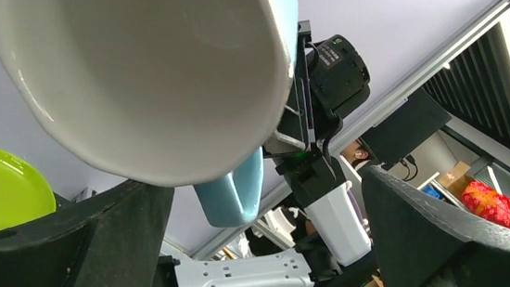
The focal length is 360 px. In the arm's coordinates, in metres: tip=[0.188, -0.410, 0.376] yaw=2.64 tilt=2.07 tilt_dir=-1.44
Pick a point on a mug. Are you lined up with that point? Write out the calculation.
Mug: pixel (144, 16)
Going straight down, the gripper lands at: (261, 177)
Offset right in the image ≈ -0.072 m
Offset up in the image ≈ -0.021 m, ignoring height (the point only appears above the landing spot because of the viewpoint)
Image right, in the arm's axes = (cos(yaw), sin(yaw)) = (cos(2.64), sin(2.64)) = (-0.877, 0.481)
Image up, in the arm's axes = (-sin(yaw), cos(yaw)) = (-0.481, -0.877)
Move = offset right × image right + offset up × image up = -0.072 × (-0.877, 0.481) + (-0.021) × (-0.481, -0.877) = (0.073, -0.016) m
New position = tip + move = (0.188, -0.410) + (0.073, -0.016) = (0.261, -0.426) m
Distance to move = √(0.073² + (-0.016)²) = 0.075 m
Lined up (within 0.02 m)? 0.075 ≥ 0.02, so no
